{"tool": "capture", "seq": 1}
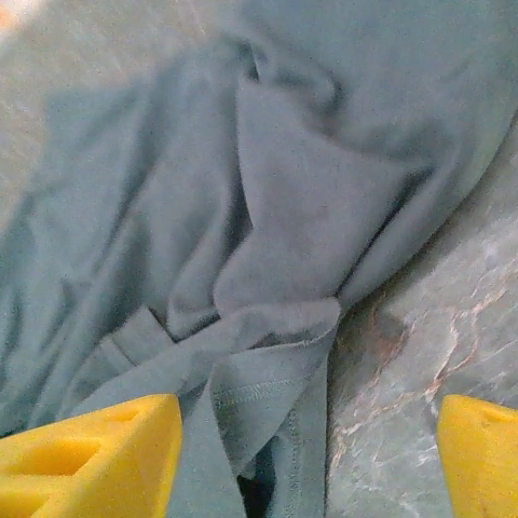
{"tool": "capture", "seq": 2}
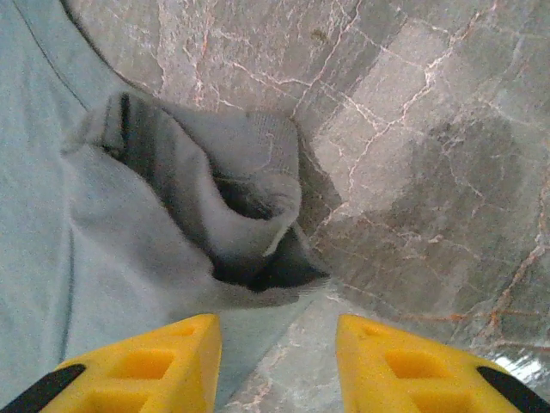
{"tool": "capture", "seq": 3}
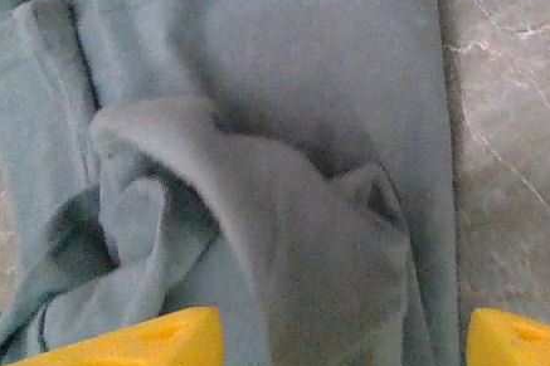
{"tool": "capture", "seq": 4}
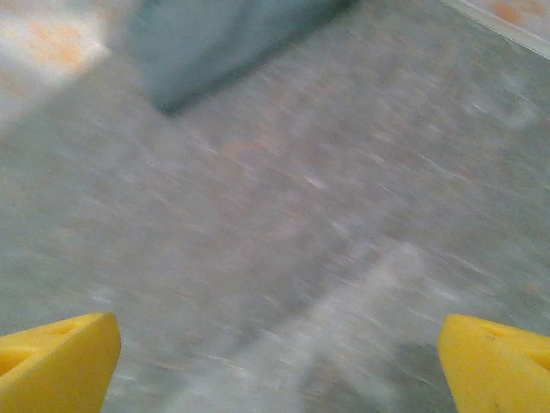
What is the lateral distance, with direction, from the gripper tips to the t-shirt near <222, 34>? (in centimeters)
5.1 centimetres to the left
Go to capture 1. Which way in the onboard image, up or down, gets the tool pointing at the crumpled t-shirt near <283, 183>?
up
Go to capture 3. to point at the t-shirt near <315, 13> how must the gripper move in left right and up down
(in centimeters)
1.0 centimetres to the left, then 4.1 centimetres up
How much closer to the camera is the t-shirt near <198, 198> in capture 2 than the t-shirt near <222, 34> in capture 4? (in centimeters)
17.8 centimetres
